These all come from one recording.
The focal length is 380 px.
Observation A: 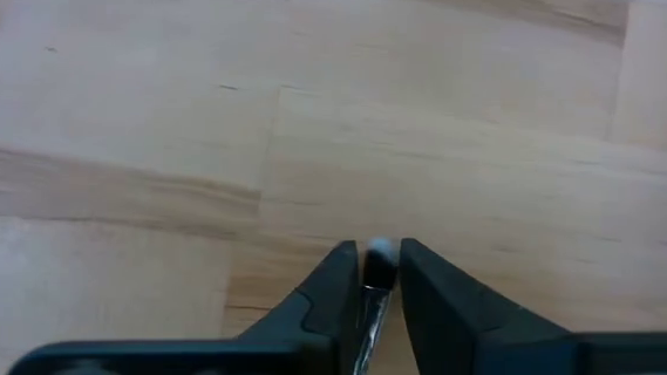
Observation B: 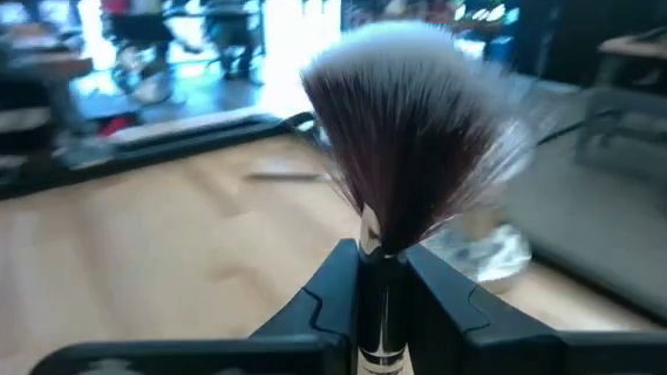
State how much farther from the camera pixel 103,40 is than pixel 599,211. 1336 millimeters
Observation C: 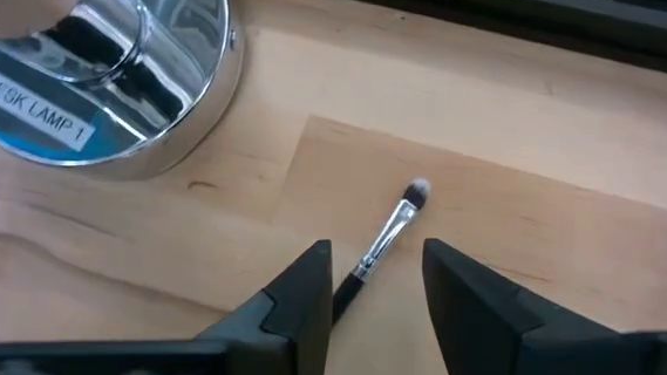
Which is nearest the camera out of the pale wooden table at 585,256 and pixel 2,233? The pale wooden table at 585,256
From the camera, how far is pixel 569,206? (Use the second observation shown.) 2070 millimeters
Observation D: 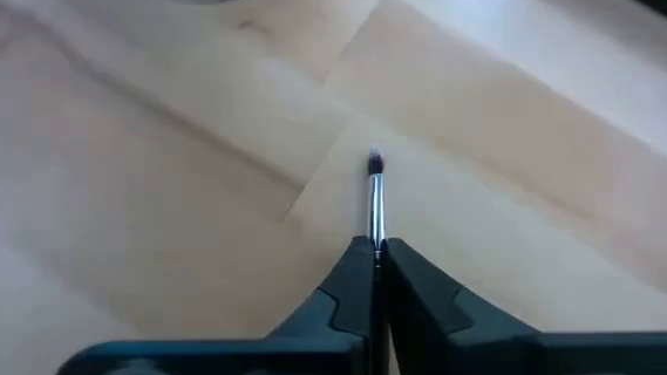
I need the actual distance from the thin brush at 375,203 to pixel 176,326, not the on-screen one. 57 millimeters
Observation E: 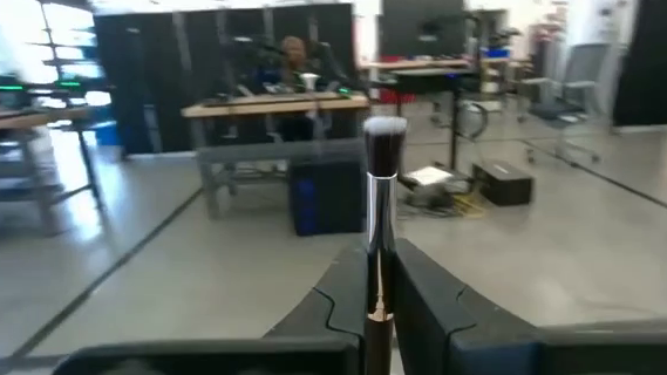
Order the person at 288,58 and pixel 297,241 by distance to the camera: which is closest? Pixel 297,241
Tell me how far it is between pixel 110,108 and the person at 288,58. 2371 millimeters
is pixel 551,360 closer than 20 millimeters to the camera No
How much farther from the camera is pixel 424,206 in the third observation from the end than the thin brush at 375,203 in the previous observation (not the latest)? 22 millimeters
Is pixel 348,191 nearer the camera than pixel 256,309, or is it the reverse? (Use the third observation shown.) Pixel 256,309
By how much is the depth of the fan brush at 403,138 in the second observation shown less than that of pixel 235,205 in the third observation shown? 49 millimeters
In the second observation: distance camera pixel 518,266 345 millimeters
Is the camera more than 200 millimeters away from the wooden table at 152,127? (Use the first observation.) No
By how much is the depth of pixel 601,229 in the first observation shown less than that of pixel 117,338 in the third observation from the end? 29 millimeters
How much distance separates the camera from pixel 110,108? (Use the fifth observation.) 4406 millimeters
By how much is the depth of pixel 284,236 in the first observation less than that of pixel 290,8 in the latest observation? 3917 millimeters
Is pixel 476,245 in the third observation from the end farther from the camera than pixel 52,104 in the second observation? No
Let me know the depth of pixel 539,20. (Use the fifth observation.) 4571 millimeters
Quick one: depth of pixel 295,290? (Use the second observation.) 347 millimeters
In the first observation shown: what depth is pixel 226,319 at 94 millimeters
